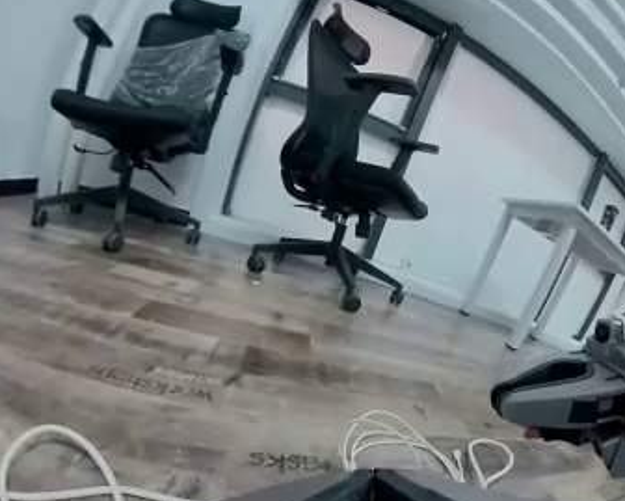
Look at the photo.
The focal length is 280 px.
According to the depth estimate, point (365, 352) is 0.65 metres from the camera.
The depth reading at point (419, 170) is 1.82 metres.
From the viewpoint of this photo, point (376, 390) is 0.49 metres away.
